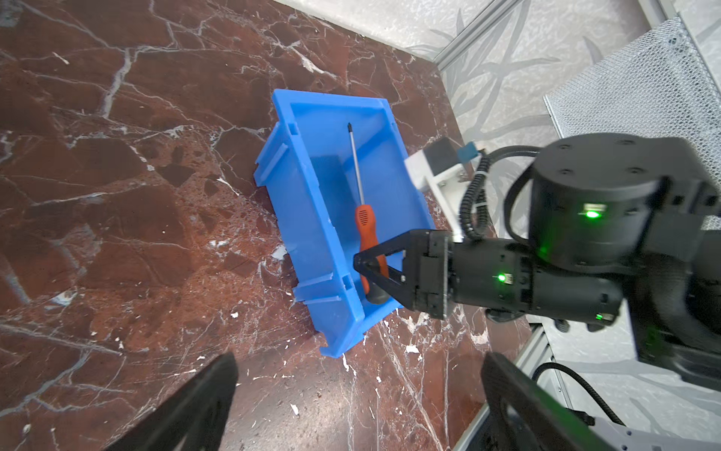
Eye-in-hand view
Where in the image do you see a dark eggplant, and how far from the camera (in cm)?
I can't answer that: there isn't a dark eggplant in the photo.
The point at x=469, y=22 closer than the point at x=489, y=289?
Nope.
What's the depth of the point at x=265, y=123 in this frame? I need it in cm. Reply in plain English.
33.6 cm or so.
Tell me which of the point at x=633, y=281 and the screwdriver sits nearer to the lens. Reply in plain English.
The point at x=633, y=281 is in front.
